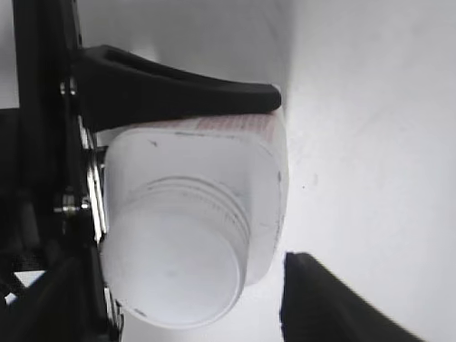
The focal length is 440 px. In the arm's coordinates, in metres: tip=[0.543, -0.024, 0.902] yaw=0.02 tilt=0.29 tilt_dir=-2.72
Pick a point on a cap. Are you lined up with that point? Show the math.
Cap: at (172, 270)
Where the gripper would land: (183, 288)
Offset right in the picture ≈ -0.002 m
Offset up in the picture ≈ 0.009 m
Picture right, in the arm's axes = (cos(yaw), sin(yaw)) = (cos(0.02), sin(0.02)) = (1.000, 0.020)
Picture up, in the arm's axes = (-sin(yaw), cos(yaw)) = (-0.020, 1.000)
Move = offset right * picture right + offset up * picture up = -0.002 * (1.000, 0.020) + 0.009 * (-0.020, 1.000) = (-0.002, 0.009) m
Target = tip + move = (0.543, -0.024) + (-0.002, 0.009) = (0.541, -0.015) m
Distance to move = sqrt((-0.002)^2 + 0.009^2) = 0.009 m
Lined up (within 0.02 m)? 0.009 < 0.02, so yes
